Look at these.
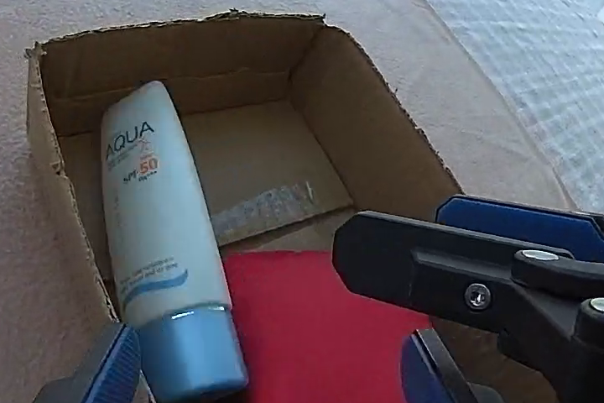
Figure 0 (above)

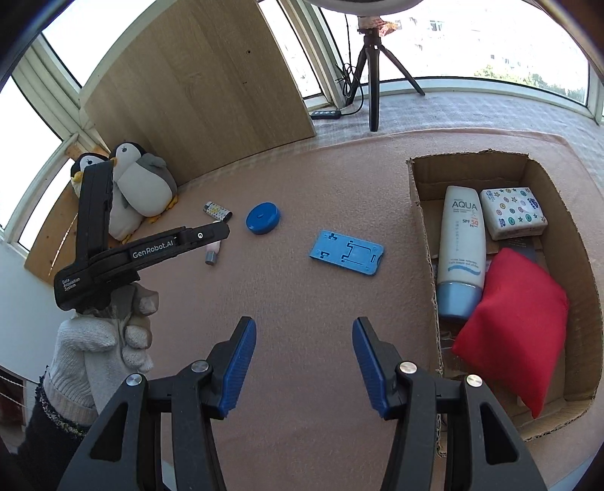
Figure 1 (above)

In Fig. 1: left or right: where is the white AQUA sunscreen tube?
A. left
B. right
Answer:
B
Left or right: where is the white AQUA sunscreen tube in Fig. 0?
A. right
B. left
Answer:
B
